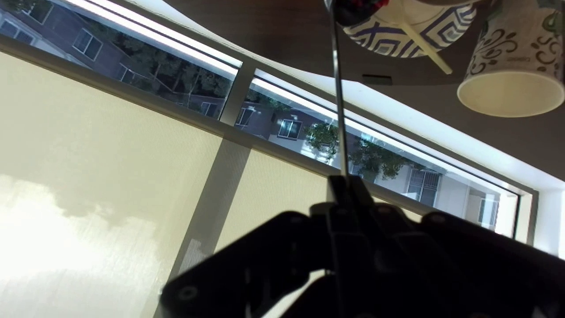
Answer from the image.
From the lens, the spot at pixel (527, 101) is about 32.2 centimeters away.
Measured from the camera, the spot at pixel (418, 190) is 126.0 centimeters away.
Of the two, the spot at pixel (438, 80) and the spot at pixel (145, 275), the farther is the spot at pixel (145, 275).
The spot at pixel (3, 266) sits 70.6 centimeters from the camera.
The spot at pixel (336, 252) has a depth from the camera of 9.5 centimeters.
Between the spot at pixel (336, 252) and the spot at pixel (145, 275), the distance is 80.8 centimeters.
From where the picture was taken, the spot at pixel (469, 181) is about 134.3 centimeters away.
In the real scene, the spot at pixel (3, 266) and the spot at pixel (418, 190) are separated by 126.5 centimeters, point to point.
